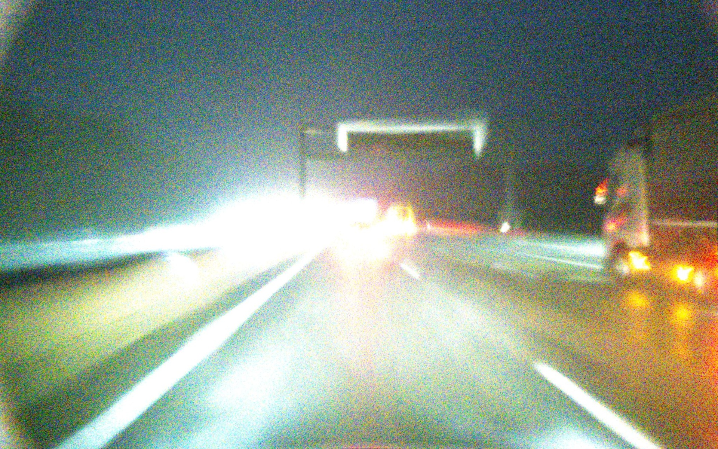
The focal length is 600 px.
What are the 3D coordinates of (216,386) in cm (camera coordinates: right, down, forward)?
(-140, 149, 572)

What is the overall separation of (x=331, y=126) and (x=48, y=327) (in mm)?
49159

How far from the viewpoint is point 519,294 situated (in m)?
13.1

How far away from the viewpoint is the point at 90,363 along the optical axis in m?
6.26

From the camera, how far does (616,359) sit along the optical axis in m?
6.93

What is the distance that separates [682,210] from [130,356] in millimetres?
11217

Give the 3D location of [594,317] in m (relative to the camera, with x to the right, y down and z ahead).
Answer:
(3.75, 1.51, 9.85)

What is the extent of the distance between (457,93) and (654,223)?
41.3 m

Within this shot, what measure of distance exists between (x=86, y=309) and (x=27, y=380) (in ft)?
5.14

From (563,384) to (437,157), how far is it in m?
49.5

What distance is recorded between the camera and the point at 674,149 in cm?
1335

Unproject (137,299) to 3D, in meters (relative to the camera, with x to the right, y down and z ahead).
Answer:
(-3.14, 1.03, 8.33)

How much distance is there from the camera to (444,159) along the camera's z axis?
54778 mm

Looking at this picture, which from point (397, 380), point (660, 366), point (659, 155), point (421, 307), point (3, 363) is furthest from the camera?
point (659, 155)

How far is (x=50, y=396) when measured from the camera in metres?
5.36

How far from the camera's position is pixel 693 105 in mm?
12647

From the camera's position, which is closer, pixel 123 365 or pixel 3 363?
pixel 3 363

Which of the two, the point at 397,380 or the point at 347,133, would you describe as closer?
the point at 397,380

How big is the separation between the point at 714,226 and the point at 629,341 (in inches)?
213

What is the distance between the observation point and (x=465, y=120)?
178 ft

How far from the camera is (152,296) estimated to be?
880cm

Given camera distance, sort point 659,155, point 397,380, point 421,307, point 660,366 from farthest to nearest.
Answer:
point 659,155 > point 421,307 > point 660,366 > point 397,380

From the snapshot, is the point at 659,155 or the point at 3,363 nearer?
the point at 3,363
